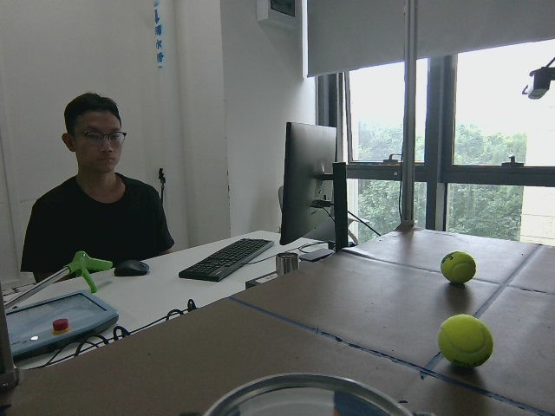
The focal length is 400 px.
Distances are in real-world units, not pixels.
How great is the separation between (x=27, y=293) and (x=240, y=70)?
6.165 ft

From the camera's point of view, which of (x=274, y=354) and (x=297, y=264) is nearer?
(x=274, y=354)

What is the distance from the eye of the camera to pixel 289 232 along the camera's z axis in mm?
1072

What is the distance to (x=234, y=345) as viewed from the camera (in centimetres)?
60.9

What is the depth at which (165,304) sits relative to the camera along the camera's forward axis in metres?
1.027

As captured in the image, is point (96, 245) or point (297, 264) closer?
point (297, 264)

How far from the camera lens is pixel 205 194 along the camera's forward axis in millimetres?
2618

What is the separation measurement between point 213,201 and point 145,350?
78.88 inches

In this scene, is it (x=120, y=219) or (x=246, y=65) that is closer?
(x=120, y=219)

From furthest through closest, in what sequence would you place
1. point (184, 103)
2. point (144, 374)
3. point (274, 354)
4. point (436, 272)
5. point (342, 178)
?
1. point (184, 103)
2. point (342, 178)
3. point (436, 272)
4. point (274, 354)
5. point (144, 374)

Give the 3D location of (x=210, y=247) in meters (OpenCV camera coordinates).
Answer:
(-0.267, 0.146, 1.591)

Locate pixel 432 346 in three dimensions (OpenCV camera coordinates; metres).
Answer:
(0.226, 0.199, 0.591)

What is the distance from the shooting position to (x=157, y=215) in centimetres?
157.9

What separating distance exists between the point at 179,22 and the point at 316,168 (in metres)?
1.811

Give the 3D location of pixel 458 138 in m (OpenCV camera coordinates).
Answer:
(1.165, -0.467, 2.604)

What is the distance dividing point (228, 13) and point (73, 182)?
4.859 feet

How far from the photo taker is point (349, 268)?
0.957 metres

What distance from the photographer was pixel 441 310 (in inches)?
28.04

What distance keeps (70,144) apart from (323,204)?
886mm

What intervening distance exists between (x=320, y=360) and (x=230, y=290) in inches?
23.03

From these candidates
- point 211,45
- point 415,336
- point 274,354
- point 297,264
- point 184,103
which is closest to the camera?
point 274,354

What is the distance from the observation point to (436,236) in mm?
1256

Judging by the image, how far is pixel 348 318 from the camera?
690 millimetres
